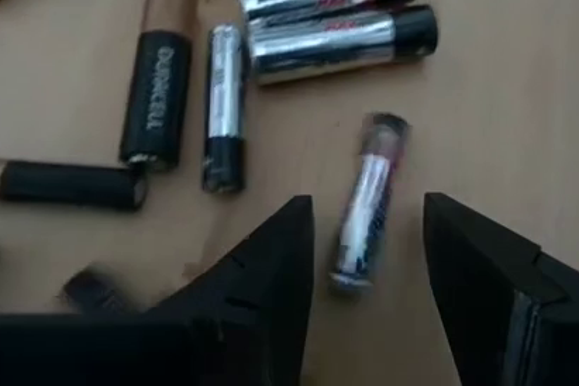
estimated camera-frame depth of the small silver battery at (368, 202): 107 mm
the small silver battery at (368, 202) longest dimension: 45 mm
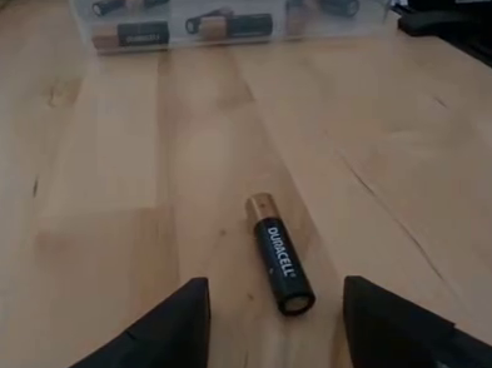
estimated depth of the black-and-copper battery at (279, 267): 112 mm
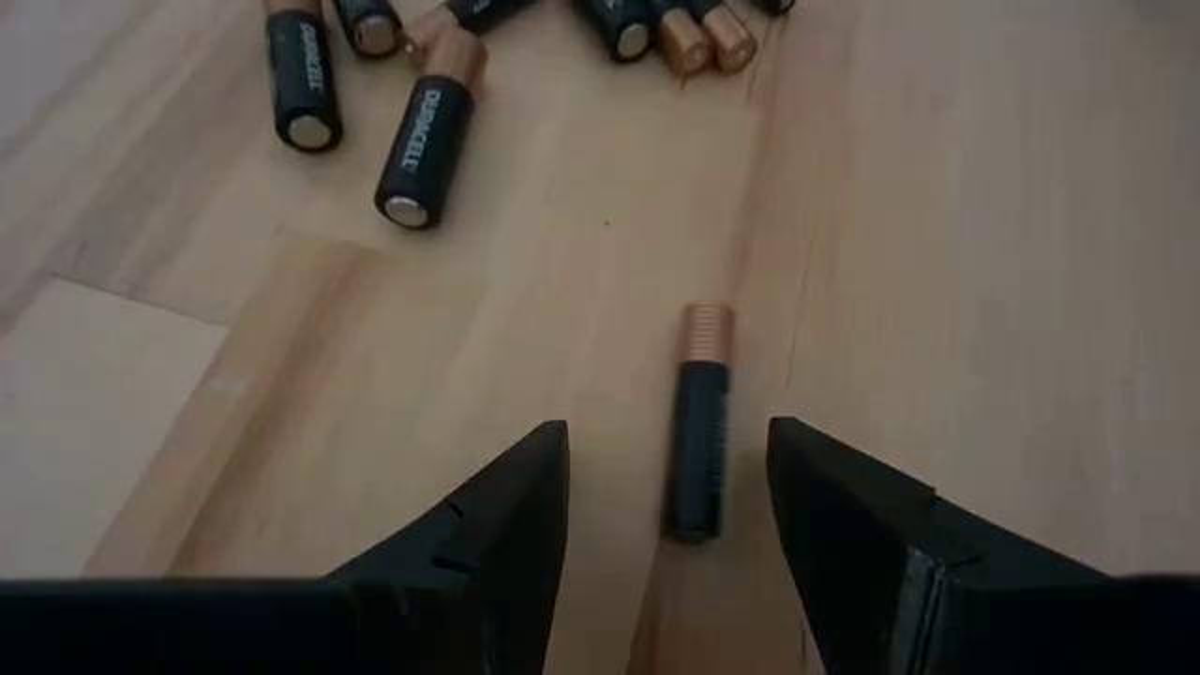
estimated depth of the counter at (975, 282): 130 mm
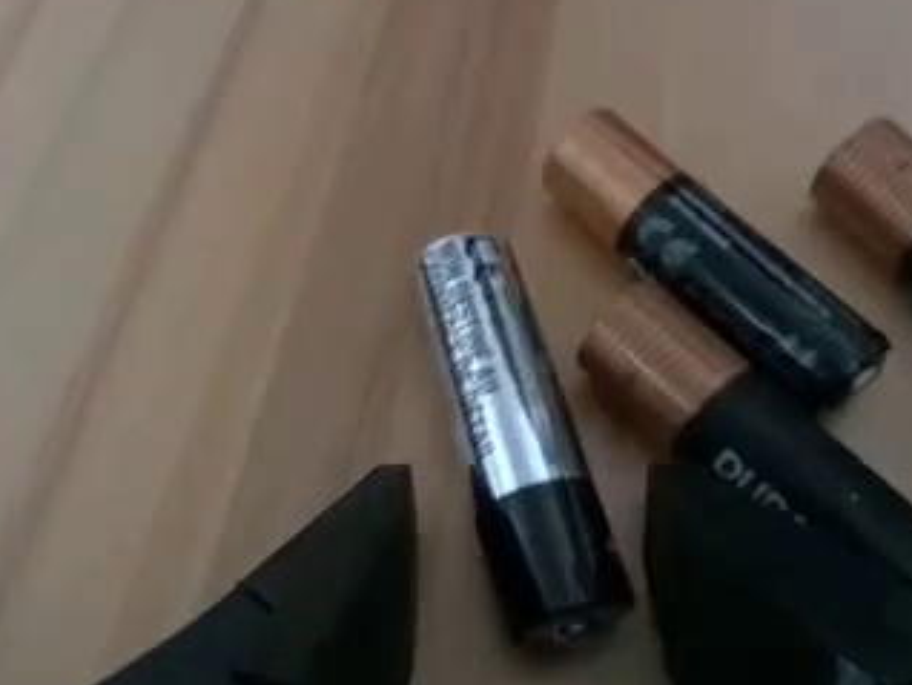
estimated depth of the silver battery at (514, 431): 103 mm
